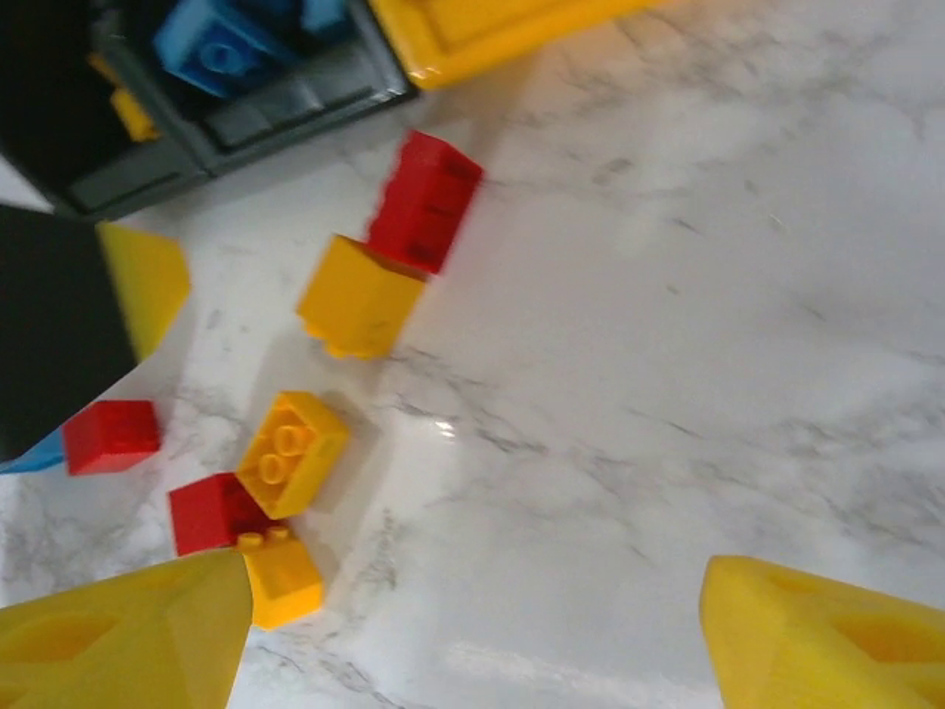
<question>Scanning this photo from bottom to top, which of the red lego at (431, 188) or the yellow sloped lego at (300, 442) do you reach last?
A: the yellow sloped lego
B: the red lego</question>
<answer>B: the red lego</answer>
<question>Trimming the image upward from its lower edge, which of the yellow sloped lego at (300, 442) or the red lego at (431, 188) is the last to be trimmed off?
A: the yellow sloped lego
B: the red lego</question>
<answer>B: the red lego</answer>
